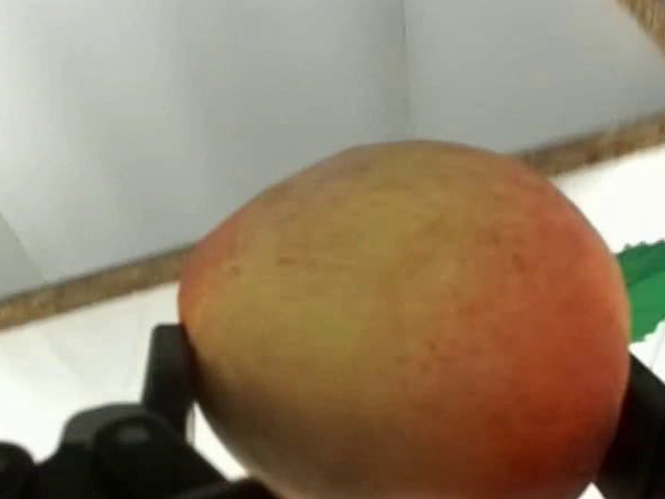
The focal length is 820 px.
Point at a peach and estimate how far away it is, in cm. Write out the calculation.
Pixel: (407, 346)
Edge pixels: (247, 469), (593, 227)
Size in pixels = √((593 − 247)² + (469 − 227)²) = 422 px
Physical size ≈ 7.1 cm
Distance from the camera = focal length × physical size / size in pixels = 820 × 7.1 / 422 = 13.8 cm
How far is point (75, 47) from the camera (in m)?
0.452
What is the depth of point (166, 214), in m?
0.555
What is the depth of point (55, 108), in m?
0.478
